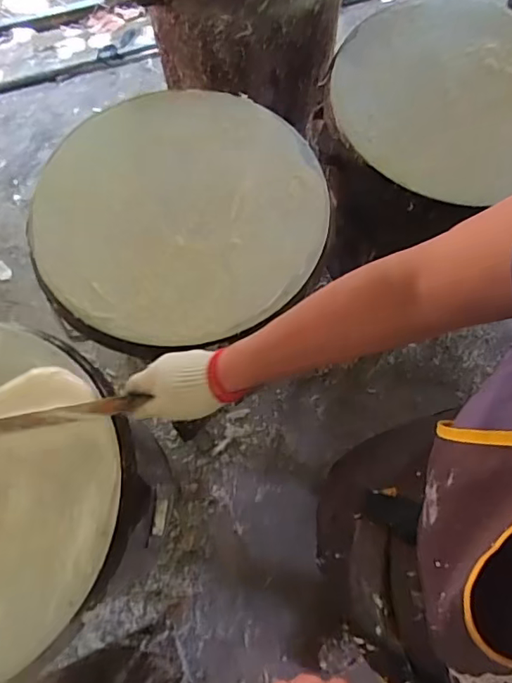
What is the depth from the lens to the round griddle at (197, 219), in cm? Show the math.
Edges: (28, 217), (329, 217)
Physical size across the line of sight ≈ 39.8 cm
Apparent size = 329 - 28 = 301 px
Focal length ≈ 530 px
Distance from the camera = focal length × physical size / apparent size = 530 × 39.8 / 301 = 70.1 cm
